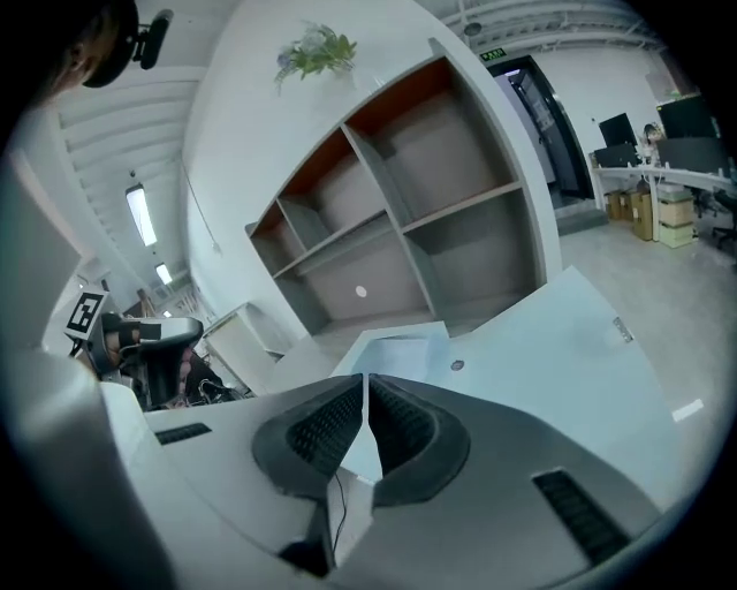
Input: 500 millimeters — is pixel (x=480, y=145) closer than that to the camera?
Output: yes
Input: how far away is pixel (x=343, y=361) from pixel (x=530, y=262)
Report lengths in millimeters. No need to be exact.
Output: 537 millimeters
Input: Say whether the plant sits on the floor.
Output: No, it doesn't.
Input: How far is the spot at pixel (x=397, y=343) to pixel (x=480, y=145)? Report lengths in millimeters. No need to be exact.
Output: 510 millimeters
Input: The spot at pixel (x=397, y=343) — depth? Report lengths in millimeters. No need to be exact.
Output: 419 millimeters
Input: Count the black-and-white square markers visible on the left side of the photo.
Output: There is one black-and-white square marker.
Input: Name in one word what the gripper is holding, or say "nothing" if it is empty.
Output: Nothing
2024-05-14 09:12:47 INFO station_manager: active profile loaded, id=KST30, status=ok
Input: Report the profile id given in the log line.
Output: KST30
